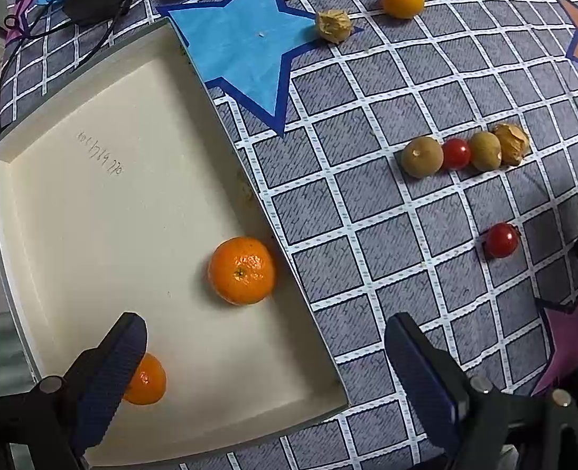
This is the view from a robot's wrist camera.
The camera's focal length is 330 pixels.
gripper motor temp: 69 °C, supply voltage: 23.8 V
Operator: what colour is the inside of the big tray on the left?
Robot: Cream / off-white
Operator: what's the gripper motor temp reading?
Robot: 69 °C
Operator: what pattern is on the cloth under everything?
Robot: A grid of light lines, like checks
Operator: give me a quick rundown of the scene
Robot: A large shallow tray sits on the left with two round orange fruits in it, one partly behind a gripper finger. To the right, small round items in red, olive and golden-brown are spread over a cloth, with a star shape near the top. Two dark gripper fingers reach in from the bottom edge.
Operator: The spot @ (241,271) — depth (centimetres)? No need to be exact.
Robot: ~17 centimeters
